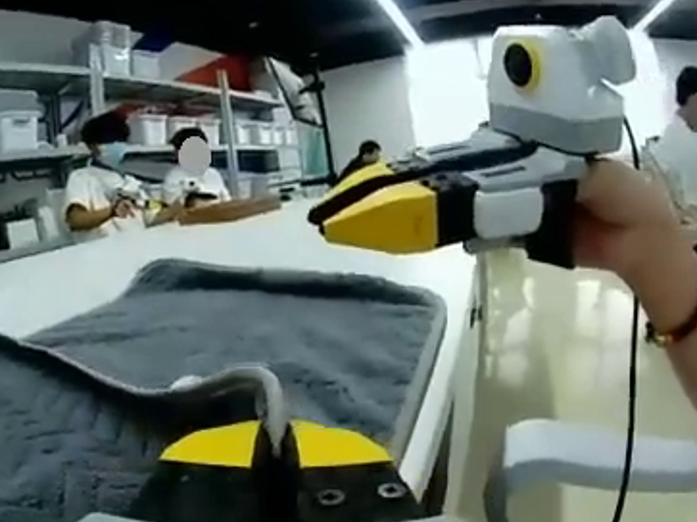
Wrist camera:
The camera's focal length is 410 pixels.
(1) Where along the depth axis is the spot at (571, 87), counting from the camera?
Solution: Its depth is about 161mm.
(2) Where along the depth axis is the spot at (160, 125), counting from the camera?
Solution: Its depth is about 2789mm.
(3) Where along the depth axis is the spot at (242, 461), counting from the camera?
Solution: Its depth is about 84mm.
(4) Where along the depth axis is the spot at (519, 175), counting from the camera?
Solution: Its depth is about 173mm.
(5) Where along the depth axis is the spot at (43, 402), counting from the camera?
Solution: Its depth is about 168mm.
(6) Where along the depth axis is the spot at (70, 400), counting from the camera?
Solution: Its depth is about 176mm.
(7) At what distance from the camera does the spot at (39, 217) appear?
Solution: Approximately 2009mm.
